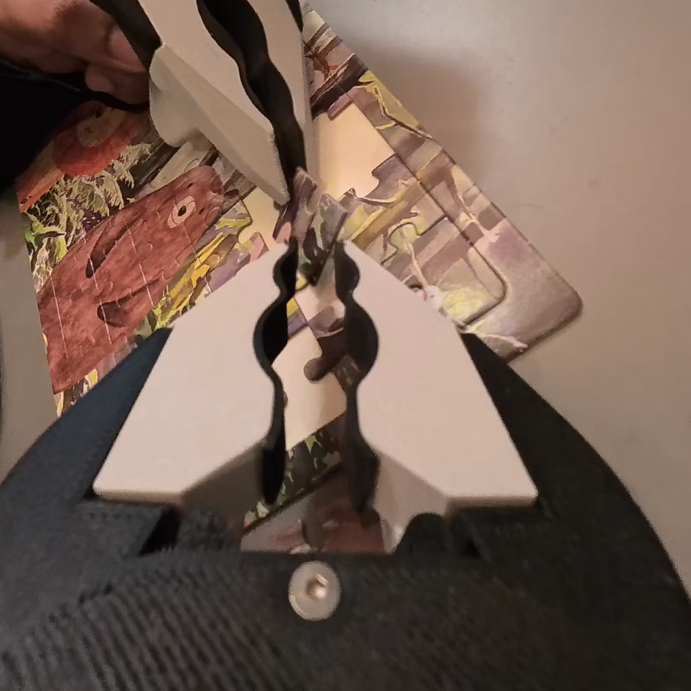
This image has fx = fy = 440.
Point [535, 561] appears at a camera distance of 6.3 cm.
From where the picture was taken, point [619, 171] is about 12.8 cm away.
Measured from the camera, point [105, 294] is 21.9 cm away.
When point [133, 499] and point [85, 378] are compared by camera distance, the farther is point [85, 378].
